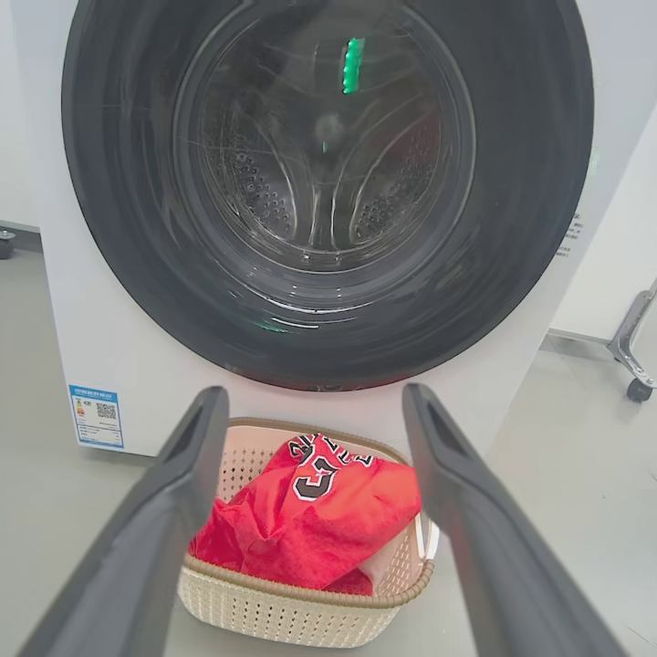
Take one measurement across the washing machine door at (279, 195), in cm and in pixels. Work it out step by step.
True span ≈ 49.1 cm
Endpoints: (77, 195), (578, 195)
Apparent span = 578 - 77 = 501 px
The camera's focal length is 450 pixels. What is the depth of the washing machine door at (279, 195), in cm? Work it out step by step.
Depth = focal length · true span / apparent span = 450 · 49.1 / 501 = 44.1 cm
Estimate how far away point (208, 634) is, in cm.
45.9
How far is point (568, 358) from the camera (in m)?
1.147
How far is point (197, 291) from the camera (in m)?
0.500
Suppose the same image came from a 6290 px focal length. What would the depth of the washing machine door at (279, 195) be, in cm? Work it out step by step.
Depth = focal length · true span / apparent span = 6290 · 49.1 / 501 = 616.4 cm
